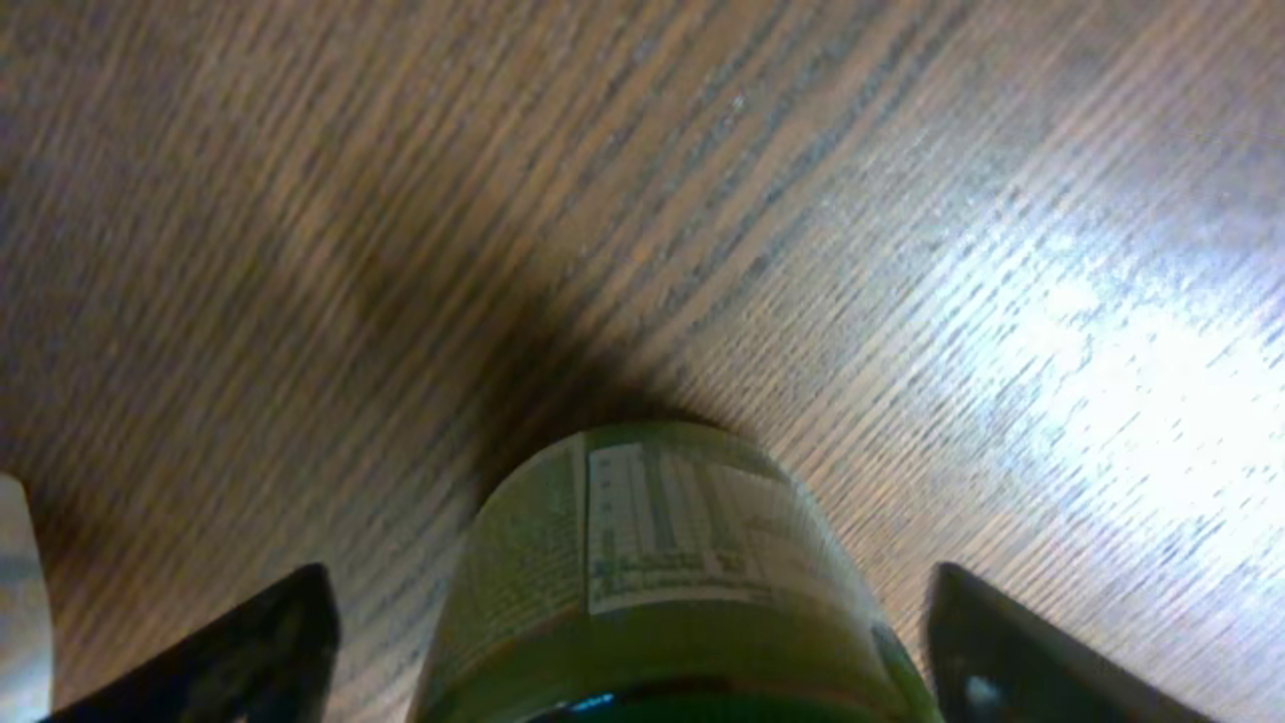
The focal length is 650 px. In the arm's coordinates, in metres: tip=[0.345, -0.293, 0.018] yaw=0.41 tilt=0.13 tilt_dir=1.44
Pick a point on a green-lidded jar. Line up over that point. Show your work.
Green-lidded jar: pixel (663, 601)
Where the gripper would land: (626, 503)
Error right in the picture ≈ 0.002 m
Error up in the picture ≈ 0.019 m (measured parallel to the ground, though from here the point appears below the landing spot)
Picture right, in the arm's axes = (cos(yaw), sin(yaw)) = (cos(0.41), sin(0.41)) = (0.917, 0.399)
Picture up, in the arm's axes = (-sin(yaw), cos(yaw)) = (-0.399, 0.917)
Move = error right × picture right + error up × picture up = 0.002 × (0.917, 0.399) + 0.019 × (-0.399, 0.917) = (-0.006, 0.018) m
New position = tip + move = (0.345, -0.293) + (-0.006, 0.018) = (0.339, -0.275) m
Distance to move = √((-0.006)² + 0.018²) = 0.019 m
Lined up to begin with (within 0.02 m)? 0.019 < 0.02, so yes
